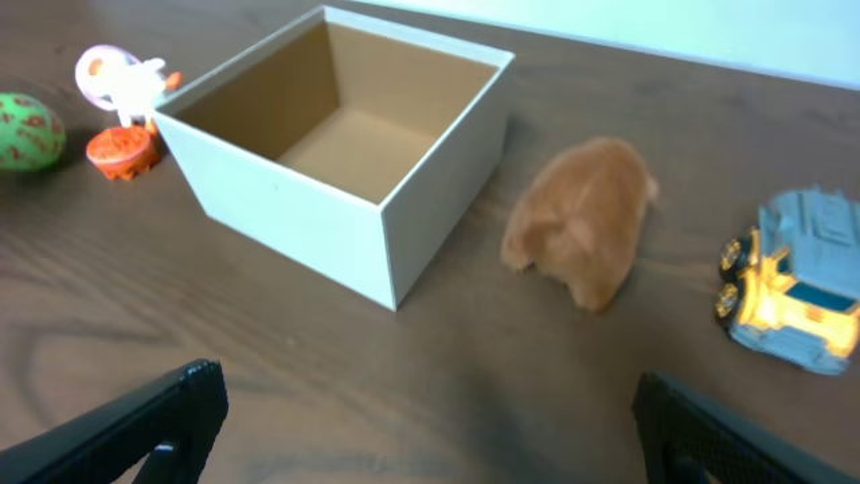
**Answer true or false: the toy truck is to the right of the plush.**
True

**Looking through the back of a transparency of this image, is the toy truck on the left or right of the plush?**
Left

